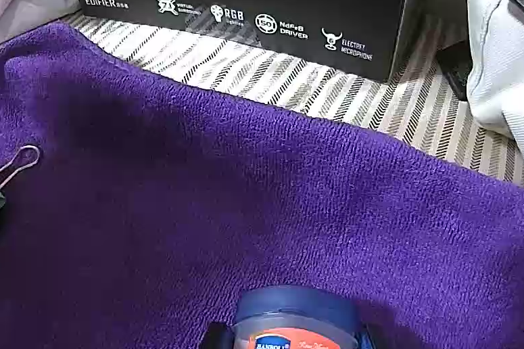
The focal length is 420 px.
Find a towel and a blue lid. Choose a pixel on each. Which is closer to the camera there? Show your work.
Towel: at (170, 198), depth ≈ 14.9 cm
Blue lid: at (279, 299), depth ≈ 11.3 cm
Depths: 11.3 < 14.9
Closer: blue lid
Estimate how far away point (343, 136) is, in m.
0.12
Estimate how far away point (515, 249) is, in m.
0.11
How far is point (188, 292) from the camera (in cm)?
13.3
